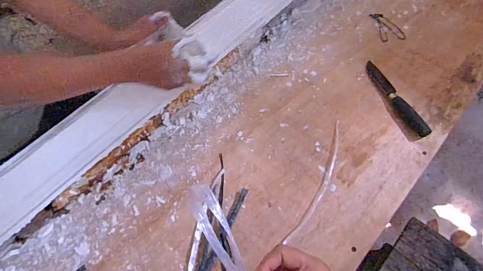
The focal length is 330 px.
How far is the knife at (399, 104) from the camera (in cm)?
69.9
